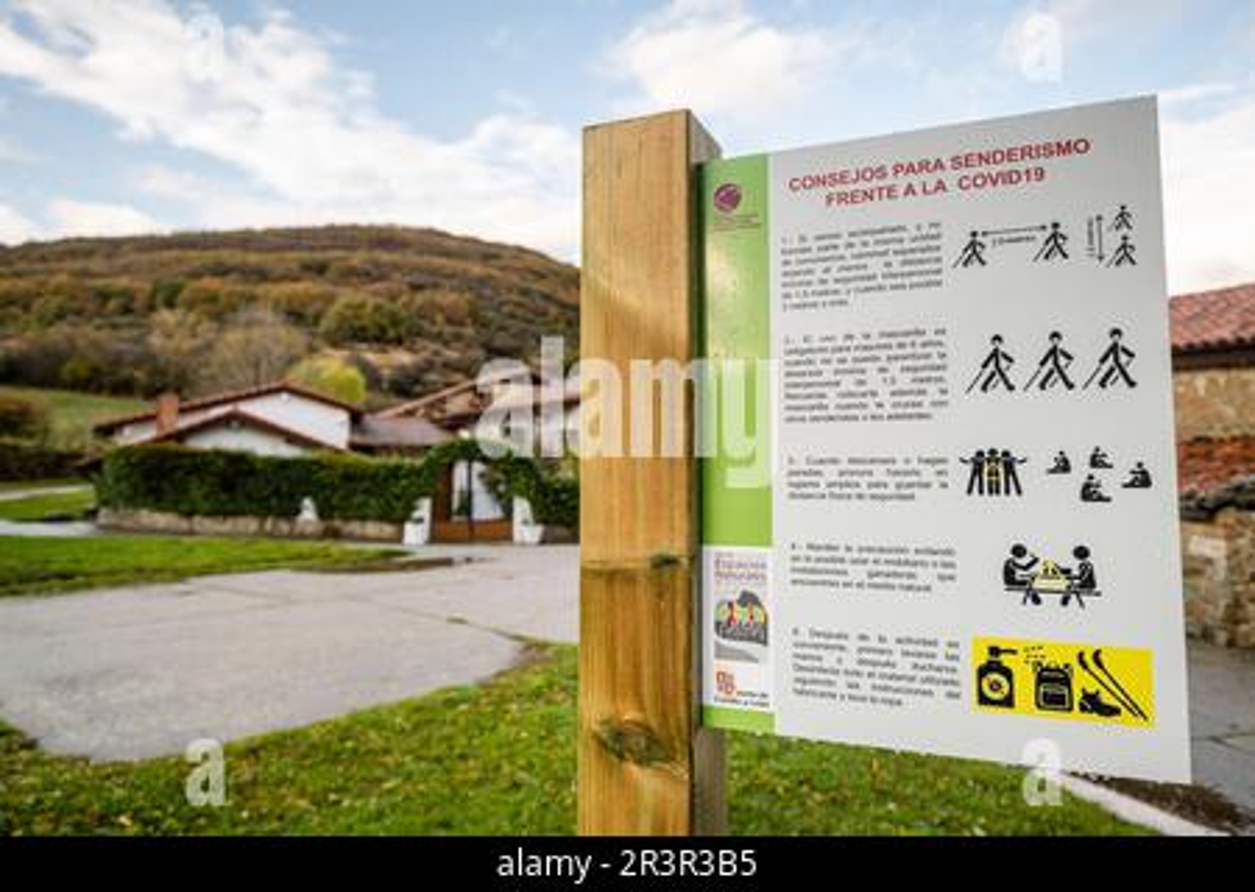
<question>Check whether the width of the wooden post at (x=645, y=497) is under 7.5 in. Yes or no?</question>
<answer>yes</answer>
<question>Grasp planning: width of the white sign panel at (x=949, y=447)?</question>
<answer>17 in</answer>
